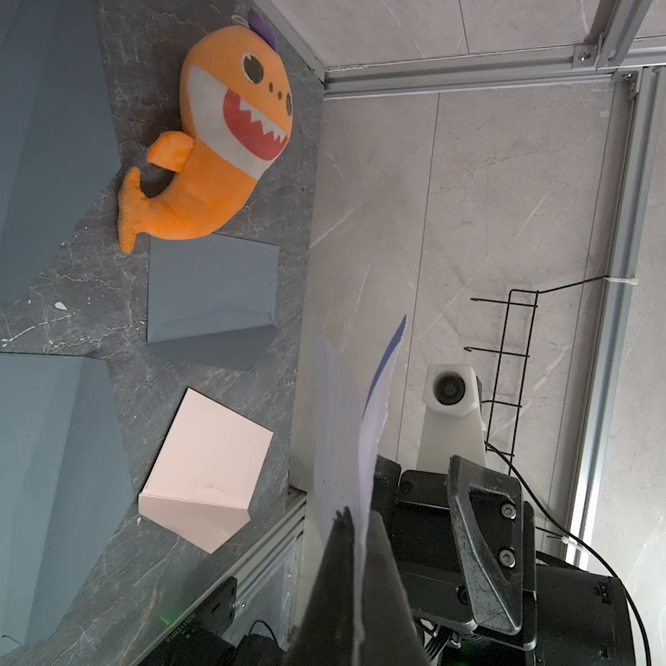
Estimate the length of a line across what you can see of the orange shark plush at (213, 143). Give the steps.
Actual span ≈ 21.6 cm
Opposite edges: (165, 238), (272, 30)
Span in pixels = √((272 − 165)² + (238 − 30)²) = 234 px
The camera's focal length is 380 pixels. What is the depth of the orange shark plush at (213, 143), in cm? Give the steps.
Depth = focal length × actual span ÷ span in pixels = 380 × 21.6 ÷ 234 = 35.1 cm
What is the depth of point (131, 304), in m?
0.356
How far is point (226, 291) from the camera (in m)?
0.475
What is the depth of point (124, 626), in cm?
39.6
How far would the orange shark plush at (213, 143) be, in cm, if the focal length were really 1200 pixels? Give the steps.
Depth = focal length × actual span ÷ span in pixels = 1200 × 21.6 ÷ 234 = 110.8 cm
